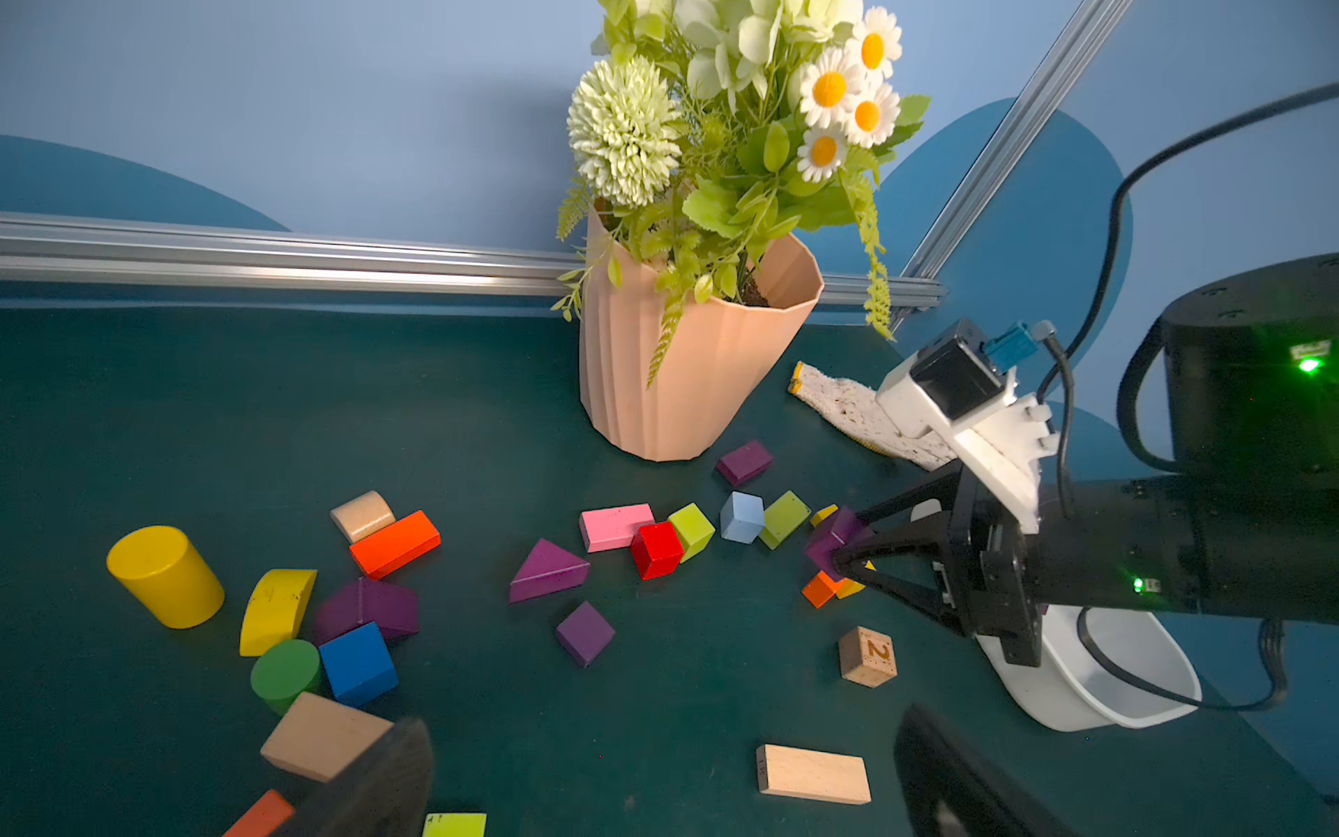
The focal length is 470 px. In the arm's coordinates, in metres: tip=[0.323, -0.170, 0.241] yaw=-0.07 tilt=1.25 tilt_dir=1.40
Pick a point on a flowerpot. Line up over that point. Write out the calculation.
Flowerpot: at (662, 423)
Going straight down, the gripper lands: below the picture
Offset right in the picture ≈ 0.053 m
Offset up in the picture ≈ 0.270 m
Picture right, in the arm's axes = (cos(yaw), sin(yaw)) = (cos(-0.07), sin(-0.07)) = (0.998, -0.070)
Picture up, in the arm's axes = (-sin(yaw), cos(yaw)) = (0.070, 0.998)
Move = offset right × picture right + offset up × picture up = 0.053 × (0.998, -0.070) + 0.270 × (0.070, 0.998) = (0.072, 0.266) m
Target = tip + move = (0.323, -0.170) + (0.072, 0.266) = (0.395, 0.096) m
Distance to move = √(0.072² + 0.266²) = 0.276 m
Lined up to begin with (within 0.02 m)? 0.276 ≥ 0.02, so no
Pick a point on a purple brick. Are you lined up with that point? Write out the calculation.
Purple brick: at (369, 600)
Going straight down, the gripper lands: below the picture
Offset right in the picture ≈ -0.120 m
Offset up in the picture ≈ 0.108 m
Picture right, in the arm's axes = (cos(yaw), sin(yaw)) = (cos(-0.07), sin(-0.07)) = (0.998, -0.070)
Picture up, in the arm's axes = (-sin(yaw), cos(yaw)) = (0.070, 0.998)
Move = offset right × picture right + offset up × picture up = -0.120 × (0.998, -0.070) + 0.108 × (0.070, 0.998) = (-0.112, 0.116) m
Target = tip + move = (0.323, -0.170) + (-0.112, 0.116) = (0.211, -0.054) m
Distance to move = √((-0.112)² + 0.116²) = 0.161 m
Lined up (within 0.02 m)? 0.161 ≥ 0.02, so no
